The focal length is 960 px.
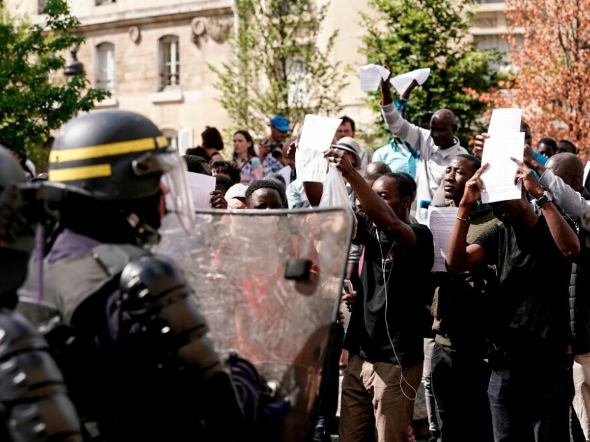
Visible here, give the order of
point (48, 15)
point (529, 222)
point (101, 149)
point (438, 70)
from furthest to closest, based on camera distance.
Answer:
point (438, 70)
point (48, 15)
point (529, 222)
point (101, 149)

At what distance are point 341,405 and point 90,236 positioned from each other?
3.26 meters

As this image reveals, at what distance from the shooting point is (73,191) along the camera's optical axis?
8.70 feet

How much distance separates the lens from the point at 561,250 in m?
5.20

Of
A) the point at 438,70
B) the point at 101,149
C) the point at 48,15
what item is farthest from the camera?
the point at 438,70

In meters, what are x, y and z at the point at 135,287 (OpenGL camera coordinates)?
(-0.41, -0.17, -2.46)

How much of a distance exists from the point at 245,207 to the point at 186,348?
13.0ft

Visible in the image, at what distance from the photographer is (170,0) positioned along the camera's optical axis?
103 ft

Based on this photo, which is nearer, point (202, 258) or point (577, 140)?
point (202, 258)

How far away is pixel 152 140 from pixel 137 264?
0.46 m

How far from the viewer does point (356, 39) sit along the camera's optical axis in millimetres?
26389

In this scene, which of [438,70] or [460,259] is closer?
[460,259]

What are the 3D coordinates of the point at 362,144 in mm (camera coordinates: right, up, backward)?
(1590, 1810, -22701)

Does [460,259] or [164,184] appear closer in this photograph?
[164,184]

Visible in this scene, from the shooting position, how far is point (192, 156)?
7.04 m

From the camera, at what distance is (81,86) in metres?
15.8

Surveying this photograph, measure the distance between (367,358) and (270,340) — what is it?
101 inches

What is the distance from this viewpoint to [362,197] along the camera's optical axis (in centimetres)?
528

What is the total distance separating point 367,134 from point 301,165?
1708 cm

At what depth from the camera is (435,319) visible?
19.2 feet

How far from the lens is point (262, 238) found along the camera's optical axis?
310 cm

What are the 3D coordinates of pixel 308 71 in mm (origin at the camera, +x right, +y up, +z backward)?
(332, 3552, -22765)

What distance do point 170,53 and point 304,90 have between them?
996cm
